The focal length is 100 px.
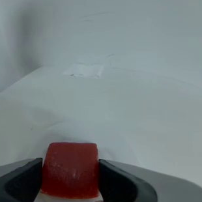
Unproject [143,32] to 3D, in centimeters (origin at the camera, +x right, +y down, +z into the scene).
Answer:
(14.7, -21.8, 29.1)

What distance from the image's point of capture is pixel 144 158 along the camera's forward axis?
0.429 feet

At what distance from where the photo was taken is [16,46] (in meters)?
0.367

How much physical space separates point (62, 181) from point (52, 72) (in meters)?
0.369

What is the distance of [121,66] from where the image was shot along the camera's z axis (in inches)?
14.75

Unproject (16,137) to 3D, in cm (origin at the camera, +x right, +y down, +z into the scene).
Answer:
(-14.8, 6.6, 12.6)

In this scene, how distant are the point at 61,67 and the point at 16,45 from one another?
31.5 centimetres

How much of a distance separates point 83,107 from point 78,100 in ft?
0.083

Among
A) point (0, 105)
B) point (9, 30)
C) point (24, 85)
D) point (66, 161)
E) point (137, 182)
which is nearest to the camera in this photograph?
point (137, 182)

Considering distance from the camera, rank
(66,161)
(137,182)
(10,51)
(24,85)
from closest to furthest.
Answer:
(137,182) → (66,161) → (24,85) → (10,51)

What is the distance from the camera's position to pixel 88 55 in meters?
0.370

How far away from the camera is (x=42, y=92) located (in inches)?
9.50

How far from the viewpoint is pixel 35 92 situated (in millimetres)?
238

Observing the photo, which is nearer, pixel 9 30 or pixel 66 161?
pixel 66 161

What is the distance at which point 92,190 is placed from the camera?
0.265ft

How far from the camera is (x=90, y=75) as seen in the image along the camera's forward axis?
12.45 inches

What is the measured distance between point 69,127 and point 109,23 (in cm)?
34.1

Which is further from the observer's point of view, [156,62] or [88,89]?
[156,62]

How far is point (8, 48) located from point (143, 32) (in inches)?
26.10

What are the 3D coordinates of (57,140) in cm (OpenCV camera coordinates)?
(-6.7, 6.3, 13.8)

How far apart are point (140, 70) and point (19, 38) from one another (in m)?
0.569

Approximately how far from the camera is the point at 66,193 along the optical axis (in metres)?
0.073

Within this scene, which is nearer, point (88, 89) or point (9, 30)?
point (88, 89)
